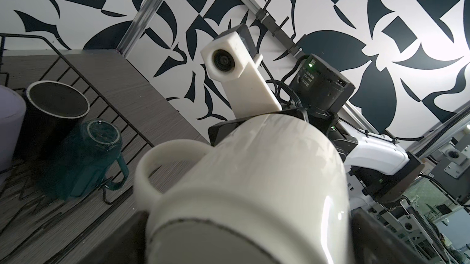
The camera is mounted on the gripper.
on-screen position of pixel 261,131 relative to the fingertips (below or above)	Above.
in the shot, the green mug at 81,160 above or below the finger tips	Above.
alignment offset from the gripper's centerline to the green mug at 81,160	Left: 242 millimetres, down: 112 millimetres.
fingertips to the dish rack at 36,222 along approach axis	137 millimetres.
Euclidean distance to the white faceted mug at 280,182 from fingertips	35 millimetres.
